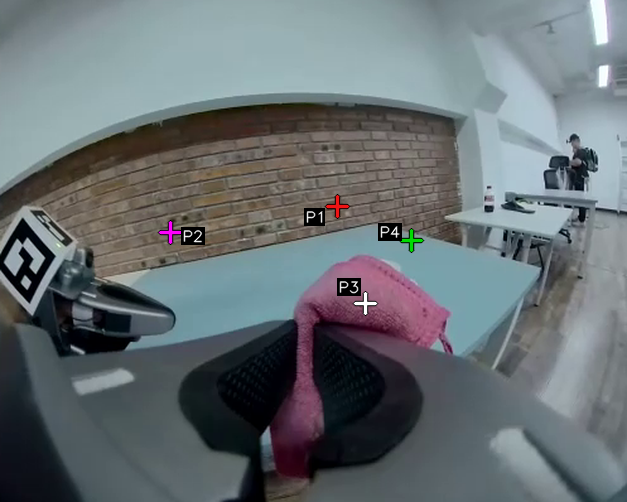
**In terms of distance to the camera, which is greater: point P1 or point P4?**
point P1

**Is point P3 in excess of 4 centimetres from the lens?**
yes

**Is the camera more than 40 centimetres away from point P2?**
yes

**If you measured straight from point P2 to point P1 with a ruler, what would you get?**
about 82.0 centimetres

